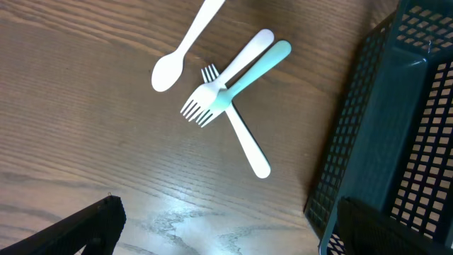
Q1. Does the hand's line of travel pass the white spoon at a distance of 40 millimetres or less?
A) No B) Yes
A1. A)

Q2. gripper pushed 100 millimetres where it points... still short of the white spoon?
A) No B) Yes
A2. B)

Q3. Measure the sideways offset of the white utensil handle near [258, 162] from the jaws.
A) right by 41 millimetres B) left by 41 millimetres
A3. A)

Q4. how far till the fingertips are even with the white utensil handle near [258, 162]
A) 86 millimetres B) 40 millimetres C) 183 millimetres
A4. C)

